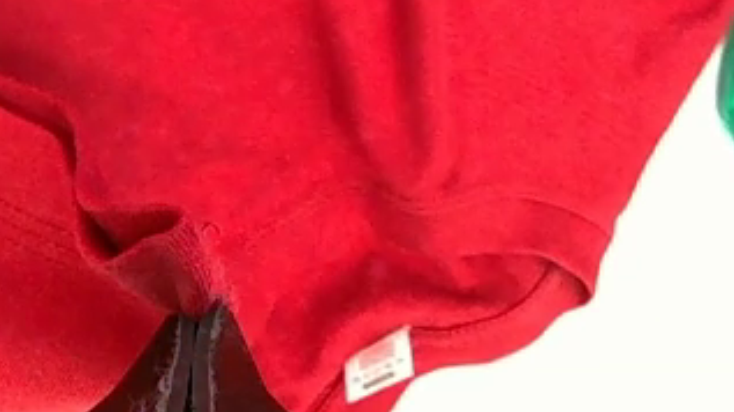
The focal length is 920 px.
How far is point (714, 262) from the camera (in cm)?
36.1
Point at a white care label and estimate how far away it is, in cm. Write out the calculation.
Location: (385, 362)
Endpoints: (345, 383), (410, 351)
Size in the image = √((410 − 345)² + (383 − 351)²) = 72 px
Actual size ≈ 2.5 cm
Depth = focal length × actual size / size in the image = 920 × 2.5 / 72 = 31.9 cm
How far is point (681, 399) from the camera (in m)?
0.40
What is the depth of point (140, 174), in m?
0.27
